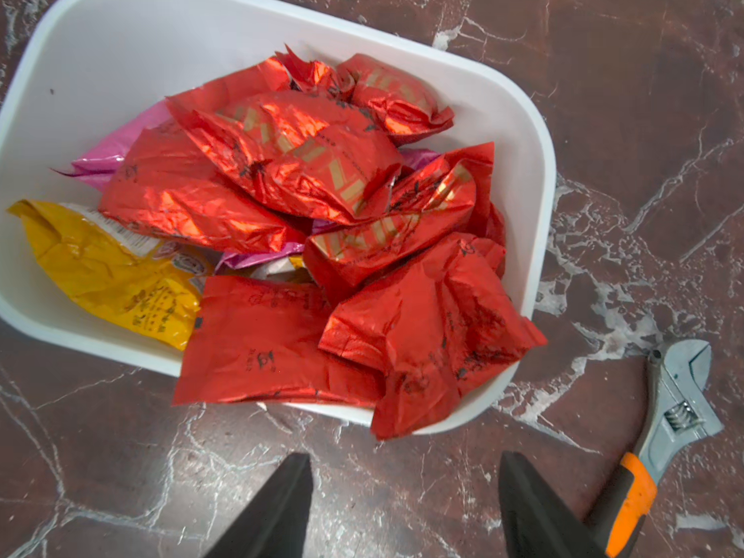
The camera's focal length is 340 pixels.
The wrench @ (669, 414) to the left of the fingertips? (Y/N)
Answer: N
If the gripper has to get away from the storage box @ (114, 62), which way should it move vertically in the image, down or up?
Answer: Down
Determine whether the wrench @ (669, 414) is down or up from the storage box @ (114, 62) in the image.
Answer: Down
